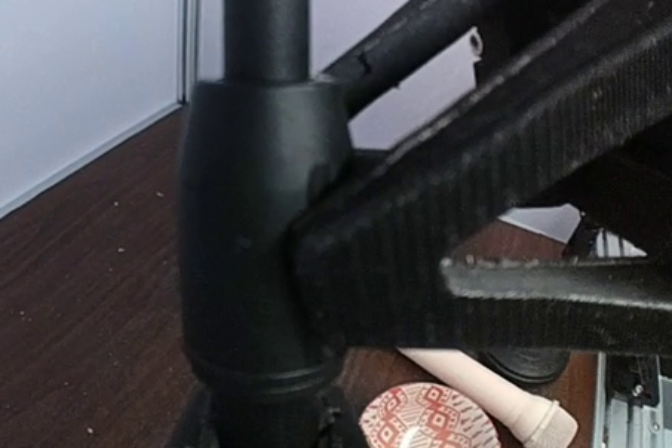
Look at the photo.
How far should you strafe to line up with the red-patterned dish @ (x=432, y=439)? Tell me briefly.
Roughly 13.9 cm to the right.
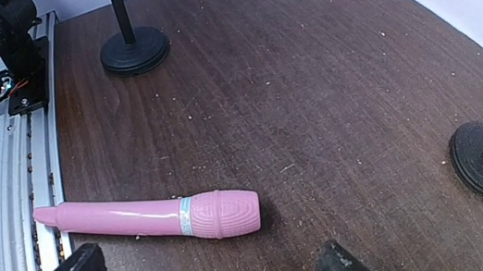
How far should you strafe to line up with the pink microphone @ (x=218, y=215)? Tell me briefly.
Roughly 1.1 cm to the right.
